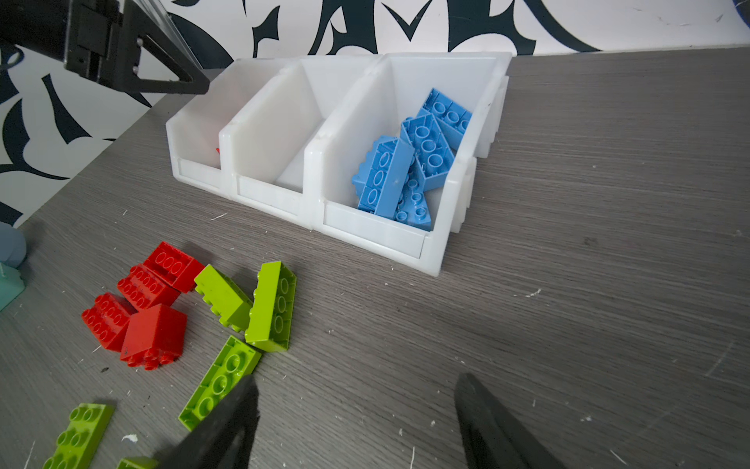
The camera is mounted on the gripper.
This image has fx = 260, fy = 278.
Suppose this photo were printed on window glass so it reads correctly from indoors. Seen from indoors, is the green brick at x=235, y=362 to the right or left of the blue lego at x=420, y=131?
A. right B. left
B
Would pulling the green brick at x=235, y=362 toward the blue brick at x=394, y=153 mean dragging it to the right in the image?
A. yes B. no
A
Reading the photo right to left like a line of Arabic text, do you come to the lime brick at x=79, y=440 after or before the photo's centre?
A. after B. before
A
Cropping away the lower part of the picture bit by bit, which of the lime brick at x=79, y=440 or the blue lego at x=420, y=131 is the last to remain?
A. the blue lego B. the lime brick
A
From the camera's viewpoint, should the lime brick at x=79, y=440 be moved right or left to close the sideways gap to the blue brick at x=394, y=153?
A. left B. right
B
